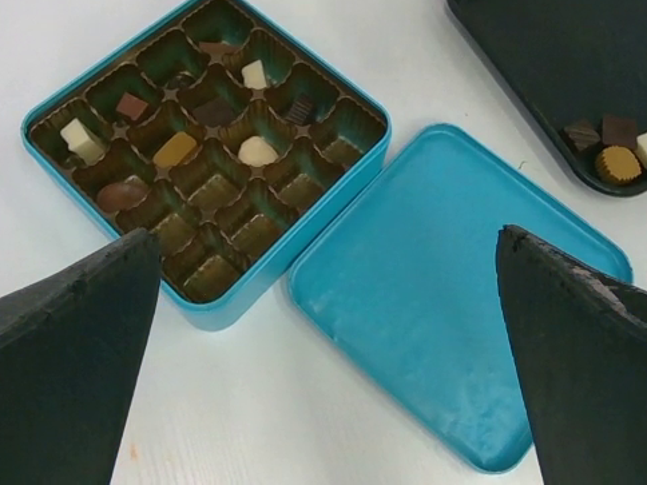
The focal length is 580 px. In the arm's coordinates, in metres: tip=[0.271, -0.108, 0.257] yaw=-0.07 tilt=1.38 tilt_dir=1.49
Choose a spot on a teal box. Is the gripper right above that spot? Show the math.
Teal box: at (235, 217)
Going straight down, the gripper lands at: (311, 381)
Error right in the picture ≈ -0.053 m
Error up in the picture ≈ 0.105 m
Picture right, in the arm's axes = (cos(yaw), sin(yaw)) = (cos(-0.07), sin(-0.07)) = (0.998, -0.070)
Picture up, in the arm's axes = (-sin(yaw), cos(yaw)) = (0.070, 0.998)
Move = error right · picture right + error up · picture up = -0.053 · (0.998, -0.070) + 0.105 · (0.070, 0.998) = (-0.046, 0.108) m
Target = tip + move = (0.271, -0.108) + (-0.046, 0.108) = (0.225, 0.000) m
Length of the move = √((-0.046)² + 0.108²) = 0.117 m
Lined up (within 0.02 m)? 0.117 ≥ 0.02, so no
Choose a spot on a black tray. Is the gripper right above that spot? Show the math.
Black tray: at (559, 18)
Going straight down, the gripper lands at: (311, 381)
Error right in the picture ≈ 0.218 m
Error up in the picture ≈ 0.308 m
Picture right, in the arm's axes = (cos(yaw), sin(yaw)) = (cos(-0.07), sin(-0.07)) = (0.998, -0.070)
Picture up, in the arm's axes = (-sin(yaw), cos(yaw)) = (0.070, 0.998)
Move = error right · picture right + error up · picture up = 0.218 · (0.998, -0.070) + 0.308 · (0.070, 0.998) = (0.239, 0.292) m
Target = tip + move = (0.271, -0.108) + (0.239, 0.292) = (0.510, 0.184) m
Length of the move = √(0.239² + 0.292²) = 0.377 m
Lined up (within 0.02 m)? 0.377 ≥ 0.02, so no
